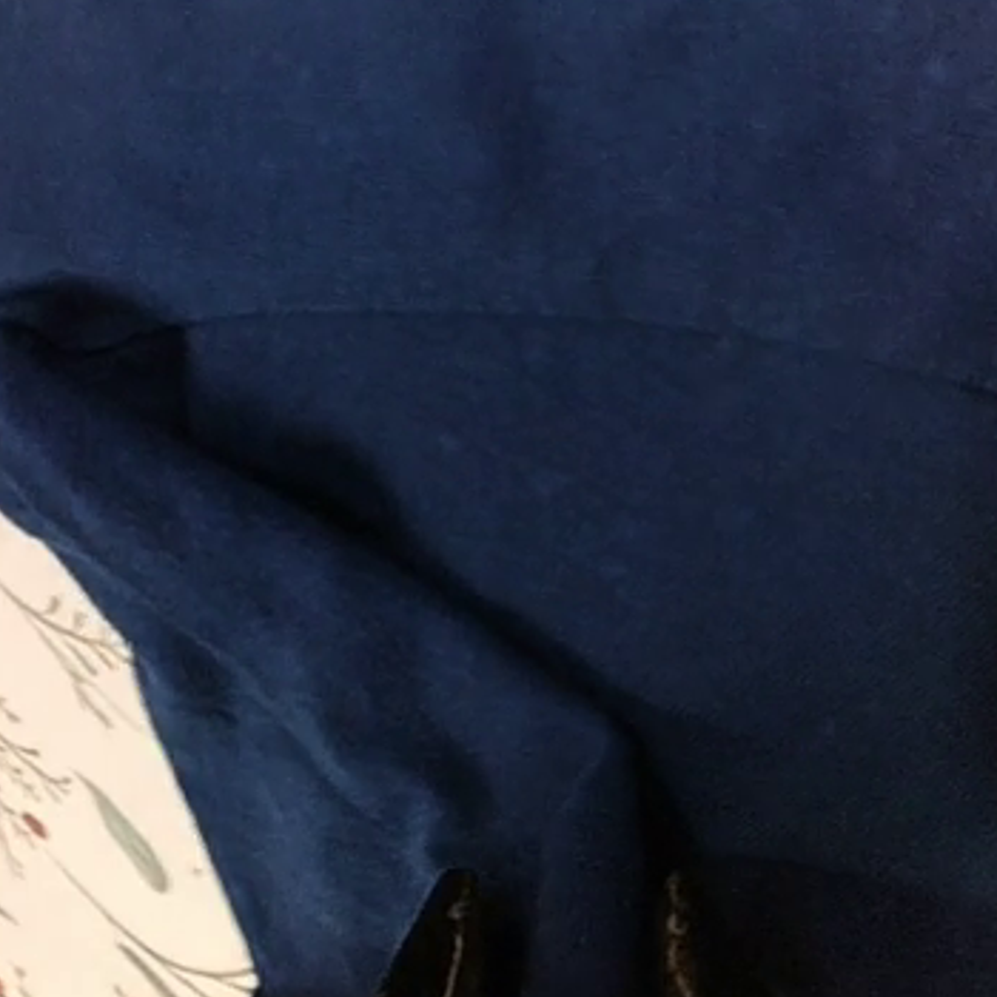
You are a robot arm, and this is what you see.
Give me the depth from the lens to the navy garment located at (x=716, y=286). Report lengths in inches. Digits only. 3
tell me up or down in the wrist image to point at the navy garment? up
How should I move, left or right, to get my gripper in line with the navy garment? right
